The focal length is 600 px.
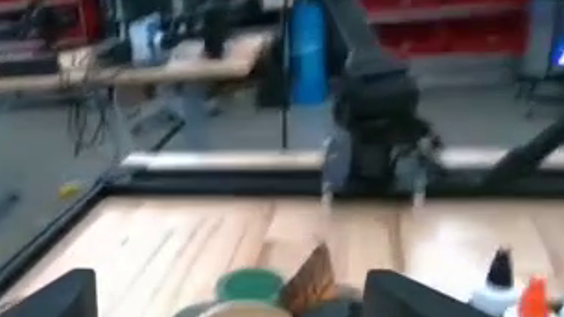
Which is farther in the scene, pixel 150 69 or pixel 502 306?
pixel 150 69

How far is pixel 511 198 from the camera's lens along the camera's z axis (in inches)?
29.55

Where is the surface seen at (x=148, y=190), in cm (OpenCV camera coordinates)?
(-18.8, 4.5, 81.5)

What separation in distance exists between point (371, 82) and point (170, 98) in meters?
3.643

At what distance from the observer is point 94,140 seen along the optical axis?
12.529 feet

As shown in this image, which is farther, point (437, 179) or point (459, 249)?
point (437, 179)

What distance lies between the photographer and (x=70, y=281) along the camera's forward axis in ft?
0.307

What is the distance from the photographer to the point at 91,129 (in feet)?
12.573

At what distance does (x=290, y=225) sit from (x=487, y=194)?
0.237 meters

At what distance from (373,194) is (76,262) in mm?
369

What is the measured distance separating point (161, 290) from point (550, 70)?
12.161ft

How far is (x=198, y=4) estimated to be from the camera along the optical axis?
7.206ft

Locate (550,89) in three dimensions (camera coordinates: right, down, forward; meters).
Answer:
(1.536, -0.394, 3.827)

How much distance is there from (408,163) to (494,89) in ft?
11.552

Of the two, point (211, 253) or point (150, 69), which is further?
point (150, 69)

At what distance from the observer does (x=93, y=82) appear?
212.2 centimetres

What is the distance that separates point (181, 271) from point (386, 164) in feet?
0.968

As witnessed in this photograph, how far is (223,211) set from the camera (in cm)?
75.6

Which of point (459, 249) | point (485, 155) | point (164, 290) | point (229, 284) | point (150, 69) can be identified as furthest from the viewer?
point (150, 69)

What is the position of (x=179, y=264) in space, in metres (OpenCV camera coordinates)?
(-0.111, 0.114, 0.628)

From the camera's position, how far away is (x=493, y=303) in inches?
14.91

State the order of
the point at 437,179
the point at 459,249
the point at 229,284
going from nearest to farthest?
1. the point at 229,284
2. the point at 459,249
3. the point at 437,179

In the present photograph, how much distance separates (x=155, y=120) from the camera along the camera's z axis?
13.860ft
